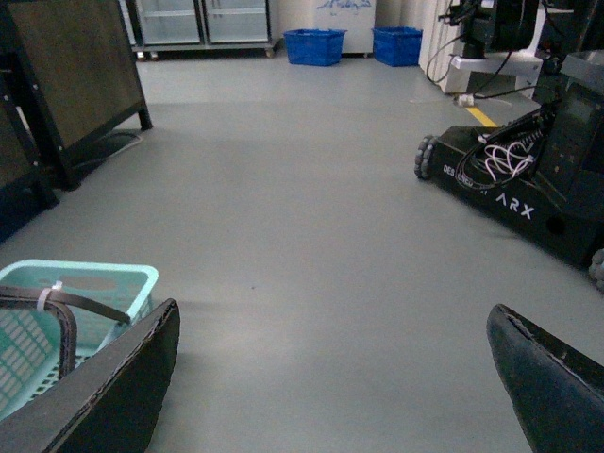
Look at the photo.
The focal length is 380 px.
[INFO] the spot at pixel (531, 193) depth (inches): 37.9
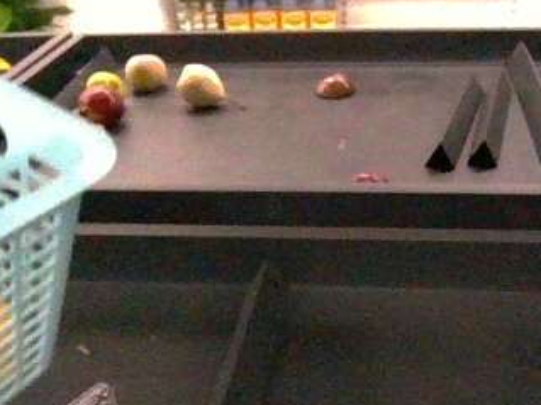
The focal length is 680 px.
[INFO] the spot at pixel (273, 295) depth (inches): 30.3
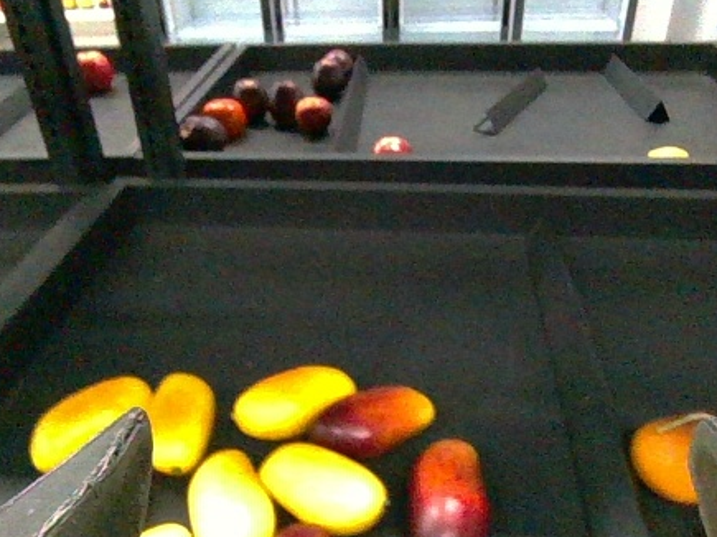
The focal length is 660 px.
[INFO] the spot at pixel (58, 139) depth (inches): 37.3
